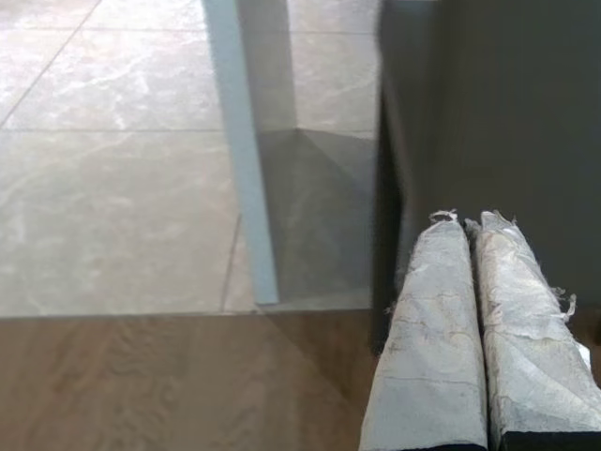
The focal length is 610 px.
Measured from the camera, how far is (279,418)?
3.005 ft

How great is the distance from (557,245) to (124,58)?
1.690 metres

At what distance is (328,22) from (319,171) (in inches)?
30.76

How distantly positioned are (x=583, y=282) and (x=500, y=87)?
0.460ft

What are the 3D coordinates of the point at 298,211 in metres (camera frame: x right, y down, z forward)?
(0.002, -0.028, 1.279)

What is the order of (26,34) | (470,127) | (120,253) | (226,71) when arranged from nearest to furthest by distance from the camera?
1. (470,127)
2. (226,71)
3. (120,253)
4. (26,34)

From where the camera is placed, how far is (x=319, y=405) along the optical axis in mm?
932

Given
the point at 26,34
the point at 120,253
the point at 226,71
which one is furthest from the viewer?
the point at 26,34

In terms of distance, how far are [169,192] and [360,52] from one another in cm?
78.1

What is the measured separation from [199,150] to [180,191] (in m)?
0.153

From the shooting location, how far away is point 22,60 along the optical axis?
5.992ft

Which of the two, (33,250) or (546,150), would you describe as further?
(33,250)

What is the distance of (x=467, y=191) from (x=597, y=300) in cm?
12.2

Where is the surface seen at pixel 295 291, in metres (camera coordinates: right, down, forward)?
(-0.004, 0.119, 1.112)

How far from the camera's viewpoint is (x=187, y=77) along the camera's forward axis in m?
1.724

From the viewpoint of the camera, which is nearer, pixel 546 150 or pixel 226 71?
pixel 546 150

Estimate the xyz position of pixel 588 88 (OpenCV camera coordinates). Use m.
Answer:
(0.127, -0.061, 0.256)

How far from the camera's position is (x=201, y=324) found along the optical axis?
1062mm

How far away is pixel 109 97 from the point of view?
5.458 feet

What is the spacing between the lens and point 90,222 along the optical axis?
1.275 meters

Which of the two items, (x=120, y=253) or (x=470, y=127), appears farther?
(x=120, y=253)

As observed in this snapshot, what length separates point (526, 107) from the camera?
10.43 inches

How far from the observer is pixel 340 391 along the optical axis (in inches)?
37.24
